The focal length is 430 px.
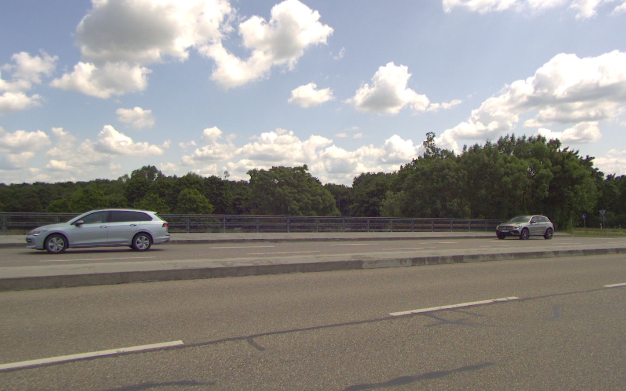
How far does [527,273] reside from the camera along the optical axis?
31.9ft

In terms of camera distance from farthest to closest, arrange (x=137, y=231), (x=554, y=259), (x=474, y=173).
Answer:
(x=474, y=173) > (x=137, y=231) > (x=554, y=259)

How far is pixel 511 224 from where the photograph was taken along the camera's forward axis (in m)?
30.6

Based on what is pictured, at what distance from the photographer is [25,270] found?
6.67 m

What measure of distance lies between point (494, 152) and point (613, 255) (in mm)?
28751

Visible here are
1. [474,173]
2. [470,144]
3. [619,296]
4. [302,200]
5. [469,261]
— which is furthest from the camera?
[302,200]

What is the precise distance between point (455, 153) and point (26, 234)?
38.2 meters

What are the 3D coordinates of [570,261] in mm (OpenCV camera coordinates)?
(7064, 1742, 12330)

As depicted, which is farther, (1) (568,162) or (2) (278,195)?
(2) (278,195)

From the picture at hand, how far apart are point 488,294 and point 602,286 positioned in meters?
2.84

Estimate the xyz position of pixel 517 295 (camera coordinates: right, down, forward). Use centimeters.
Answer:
(336, 159, 731)

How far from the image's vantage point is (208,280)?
7577mm

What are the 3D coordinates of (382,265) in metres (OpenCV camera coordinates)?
(1.58, 1.55, 9.99)

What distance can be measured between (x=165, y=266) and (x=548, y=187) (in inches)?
1760

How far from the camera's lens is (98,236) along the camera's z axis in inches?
557

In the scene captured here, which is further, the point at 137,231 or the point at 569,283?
the point at 137,231

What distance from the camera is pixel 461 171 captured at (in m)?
39.7

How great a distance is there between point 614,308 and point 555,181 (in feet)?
143

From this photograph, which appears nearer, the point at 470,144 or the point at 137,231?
the point at 137,231

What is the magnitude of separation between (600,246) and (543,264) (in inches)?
281

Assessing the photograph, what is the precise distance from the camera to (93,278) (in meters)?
7.19

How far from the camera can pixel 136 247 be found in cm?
1440

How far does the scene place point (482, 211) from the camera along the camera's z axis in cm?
4756
